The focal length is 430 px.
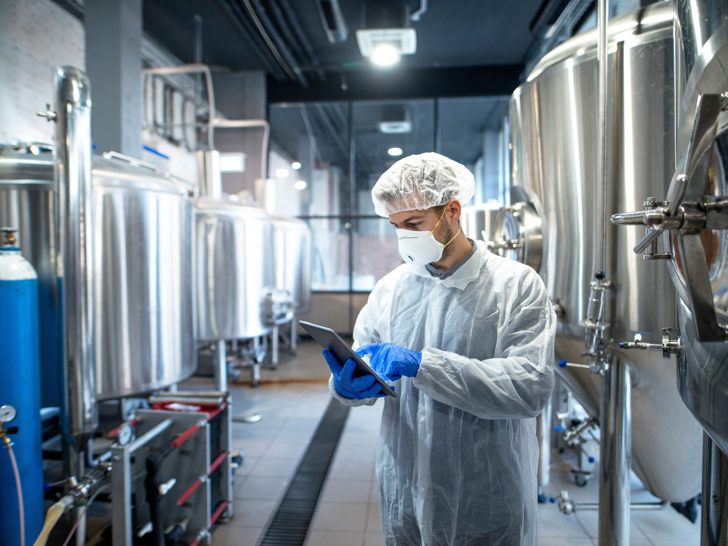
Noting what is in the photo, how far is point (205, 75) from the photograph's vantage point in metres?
5.54

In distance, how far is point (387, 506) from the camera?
1197 millimetres

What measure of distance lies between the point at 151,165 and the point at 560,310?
6.90 ft

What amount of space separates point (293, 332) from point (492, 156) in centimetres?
385

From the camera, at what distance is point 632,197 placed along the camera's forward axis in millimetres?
1272

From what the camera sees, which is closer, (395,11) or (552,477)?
(552,477)

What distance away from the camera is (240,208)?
128 inches

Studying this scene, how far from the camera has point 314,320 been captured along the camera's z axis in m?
6.35

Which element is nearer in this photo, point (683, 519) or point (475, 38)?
point (683, 519)

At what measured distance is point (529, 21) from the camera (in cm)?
447

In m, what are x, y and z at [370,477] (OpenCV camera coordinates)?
(0.04, 1.17, 2.48)

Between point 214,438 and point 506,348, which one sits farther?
point 214,438

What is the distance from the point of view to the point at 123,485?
1469mm

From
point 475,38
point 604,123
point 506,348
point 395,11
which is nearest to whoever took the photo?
point 506,348

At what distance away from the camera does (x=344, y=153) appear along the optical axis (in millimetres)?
7140

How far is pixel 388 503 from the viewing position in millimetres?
1194

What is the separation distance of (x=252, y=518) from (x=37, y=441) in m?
1.02

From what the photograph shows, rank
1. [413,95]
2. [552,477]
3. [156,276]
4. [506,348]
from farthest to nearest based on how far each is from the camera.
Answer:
1. [413,95]
2. [552,477]
3. [156,276]
4. [506,348]

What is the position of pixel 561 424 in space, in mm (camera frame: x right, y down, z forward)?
(1018, 783, 2255)

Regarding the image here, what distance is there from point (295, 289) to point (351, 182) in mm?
2229

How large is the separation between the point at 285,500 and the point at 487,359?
1702 mm

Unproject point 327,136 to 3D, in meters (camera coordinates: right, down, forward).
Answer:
(-0.59, -2.19, 6.93)

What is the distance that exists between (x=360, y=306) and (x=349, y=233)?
1126mm
